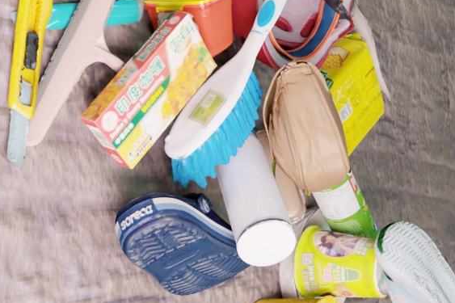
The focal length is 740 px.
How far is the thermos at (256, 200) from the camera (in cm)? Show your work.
Edge pixels: (239, 147), (279, 263)
True size across the line of sight ≈ 14.6 cm
Size in the image = √((279 − 239)² + (263 − 147)²) = 123 px
Distance from the camera = focal length × true size ÷ size in the image = 740 × 14.6 ÷ 123 = 87.8 cm
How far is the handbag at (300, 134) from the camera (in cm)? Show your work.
Edge pixels: (287, 63), (320, 191)
True size across the line of sight ≈ 16.4 cm
Size in the image = √((320 − 287)² + (191 − 63)²) = 132 px
Distance from the camera = focal length × true size ÷ size in the image = 740 × 16.4 ÷ 132 = 91.9 cm
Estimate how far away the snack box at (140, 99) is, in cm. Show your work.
Edge pixels: (199, 32), (102, 147)
True size across the line of sight ≈ 15.7 cm
Size in the image = √((199 − 102)² + (147 − 32)²) = 150 px
Distance from the camera = focal length × true size ÷ size in the image = 740 × 15.7 ÷ 150 = 77.5 cm
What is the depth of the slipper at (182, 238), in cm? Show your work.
Edge pixels: (155, 193), (201, 291)
True size across the line of sight ≈ 12.4 cm
Size in the image = √((201 − 155)² + (291 − 193)²) = 108 px
Distance from the camera = focal length × true size ÷ size in the image = 740 × 12.4 ÷ 108 = 85.0 cm
